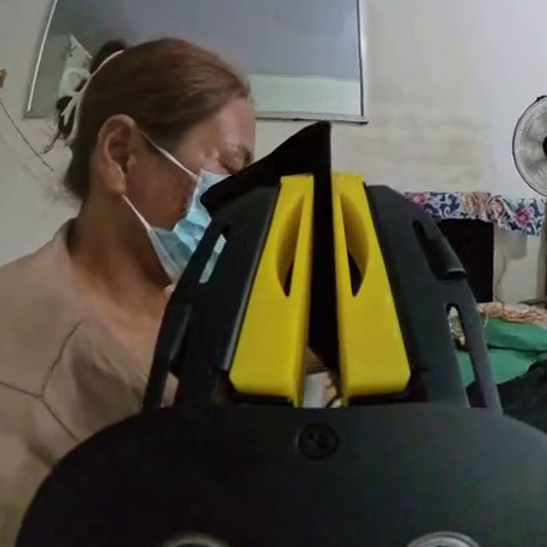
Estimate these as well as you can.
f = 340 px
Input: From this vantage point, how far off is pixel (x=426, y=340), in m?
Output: 0.067 meters.
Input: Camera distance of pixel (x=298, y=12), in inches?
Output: The camera is 60.0 inches from pixel (x=298, y=12).
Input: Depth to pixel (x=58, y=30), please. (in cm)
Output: Estimated at 158.7 centimeters.
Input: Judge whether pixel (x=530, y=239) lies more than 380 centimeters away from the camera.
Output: no
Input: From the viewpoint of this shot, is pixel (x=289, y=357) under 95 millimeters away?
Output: yes
